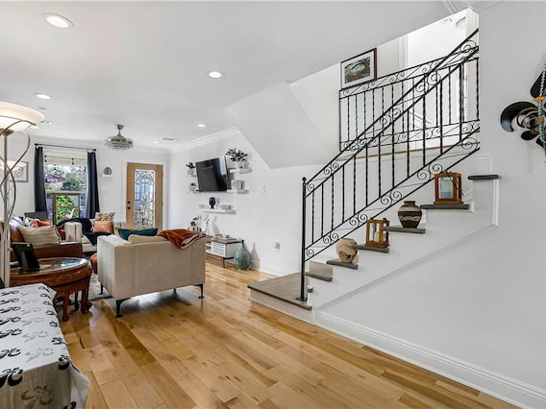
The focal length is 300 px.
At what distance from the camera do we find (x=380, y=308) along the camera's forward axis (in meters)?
2.53

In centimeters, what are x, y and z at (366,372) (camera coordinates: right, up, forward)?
(69, -124, 221)

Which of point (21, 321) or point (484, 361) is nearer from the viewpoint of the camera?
point (21, 321)

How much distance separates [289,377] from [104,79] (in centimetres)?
368

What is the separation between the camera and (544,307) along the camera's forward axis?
5.90 ft

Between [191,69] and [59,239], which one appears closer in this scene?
[191,69]

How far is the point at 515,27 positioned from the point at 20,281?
4.30 metres

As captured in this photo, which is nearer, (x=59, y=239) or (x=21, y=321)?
(x=21, y=321)

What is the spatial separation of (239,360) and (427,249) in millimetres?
1681

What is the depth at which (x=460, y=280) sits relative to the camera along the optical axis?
2.11 metres

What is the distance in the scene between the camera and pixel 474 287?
6.74ft

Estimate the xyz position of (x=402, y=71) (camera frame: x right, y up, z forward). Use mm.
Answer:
(1510, 1557, 3501)

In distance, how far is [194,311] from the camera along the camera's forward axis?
10.9ft

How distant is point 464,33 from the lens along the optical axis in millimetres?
4195

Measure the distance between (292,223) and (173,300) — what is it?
6.94 ft

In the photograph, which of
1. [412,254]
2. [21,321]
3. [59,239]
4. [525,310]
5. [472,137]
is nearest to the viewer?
[21,321]

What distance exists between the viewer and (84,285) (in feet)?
10.3

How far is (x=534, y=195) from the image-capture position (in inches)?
72.3

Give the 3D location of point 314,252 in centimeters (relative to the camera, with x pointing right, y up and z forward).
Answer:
(61, -70, 437)

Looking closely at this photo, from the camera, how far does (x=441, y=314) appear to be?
2193 millimetres

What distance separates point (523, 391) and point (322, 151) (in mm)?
3138

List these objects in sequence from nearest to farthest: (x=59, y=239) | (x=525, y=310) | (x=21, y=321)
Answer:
(x=21, y=321)
(x=525, y=310)
(x=59, y=239)

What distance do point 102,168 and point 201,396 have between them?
7.00 m
